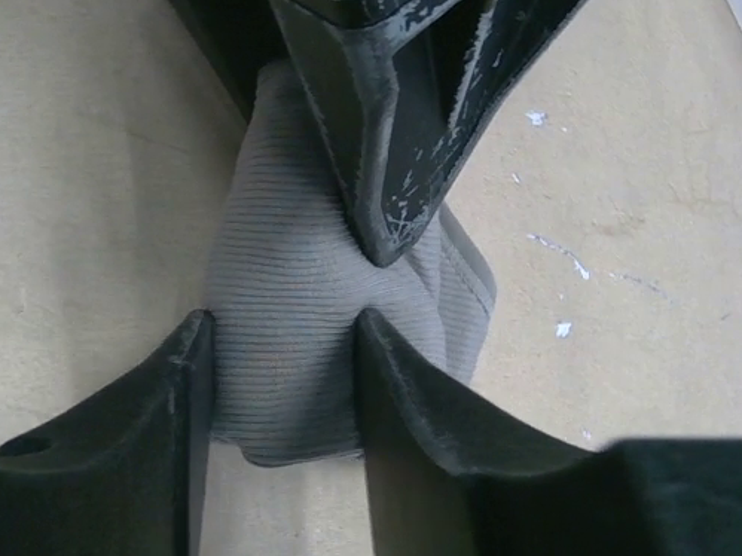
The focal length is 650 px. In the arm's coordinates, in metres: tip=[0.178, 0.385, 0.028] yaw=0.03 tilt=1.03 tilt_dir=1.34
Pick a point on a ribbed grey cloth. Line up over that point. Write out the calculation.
Ribbed grey cloth: pixel (296, 283)
Going straight down, the gripper lands at: (286, 323)
Error right in the picture ≈ -0.005 m
Error up in the picture ≈ 0.008 m
Picture right, in the arm's axes = (cos(yaw), sin(yaw)) = (cos(0.03), sin(0.03)) = (1.000, 0.030)
Picture up, in the arm's axes = (-sin(yaw), cos(yaw)) = (-0.030, 1.000)
Move = error right * picture right + error up * picture up = -0.005 * (1.000, 0.030) + 0.008 * (-0.030, 1.000) = (-0.005, 0.008) m
Goal = tip + move = (0.178, 0.385) + (-0.005, 0.008) = (0.173, 0.393) m
Length of the move = sqrt((-0.005)^2 + 0.008^2) = 0.009 m
Lined up before the move (within 0.02 m)? 0.009 < 0.02, so yes
